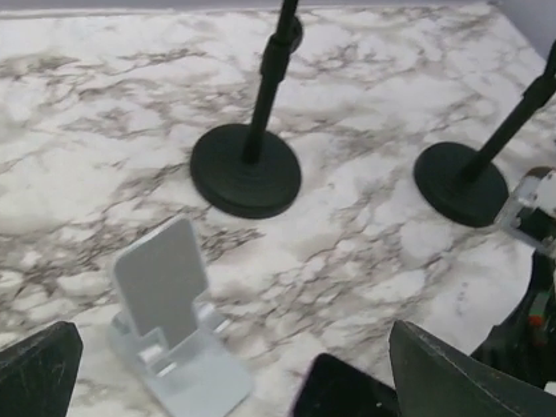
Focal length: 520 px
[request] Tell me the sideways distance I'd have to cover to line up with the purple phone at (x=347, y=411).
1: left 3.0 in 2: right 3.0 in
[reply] 2
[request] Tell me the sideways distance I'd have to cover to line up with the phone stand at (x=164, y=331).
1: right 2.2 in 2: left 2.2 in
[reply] 2
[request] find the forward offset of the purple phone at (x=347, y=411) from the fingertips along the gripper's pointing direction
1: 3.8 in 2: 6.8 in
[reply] 1
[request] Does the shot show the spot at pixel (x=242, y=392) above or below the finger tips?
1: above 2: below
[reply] 2
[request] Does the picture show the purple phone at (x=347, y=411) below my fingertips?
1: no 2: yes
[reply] 2
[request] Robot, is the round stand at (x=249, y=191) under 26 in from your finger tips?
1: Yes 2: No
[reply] 1
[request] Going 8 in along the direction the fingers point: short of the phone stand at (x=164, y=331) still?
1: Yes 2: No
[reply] 2
